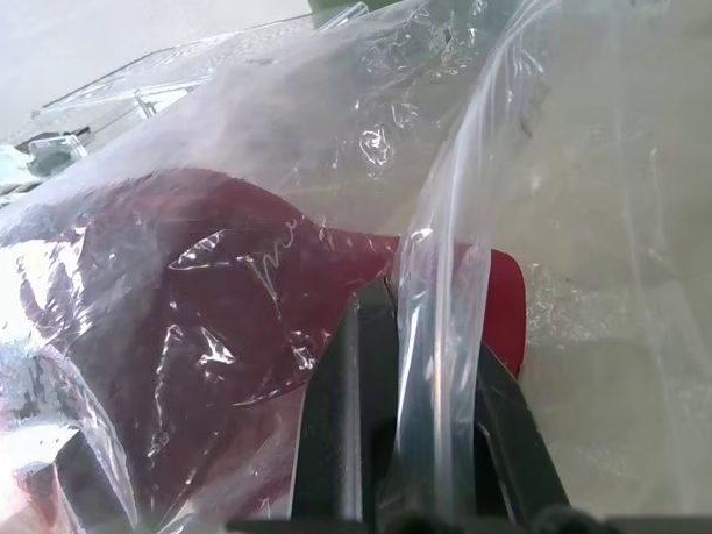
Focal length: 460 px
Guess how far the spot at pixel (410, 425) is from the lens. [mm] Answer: 65 millimetres
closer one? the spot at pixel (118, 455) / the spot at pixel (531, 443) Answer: The spot at pixel (531, 443)
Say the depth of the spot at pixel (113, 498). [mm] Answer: 86 millimetres
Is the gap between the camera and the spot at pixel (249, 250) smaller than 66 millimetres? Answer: No
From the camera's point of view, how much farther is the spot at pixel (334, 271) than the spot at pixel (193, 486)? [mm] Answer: 23 millimetres
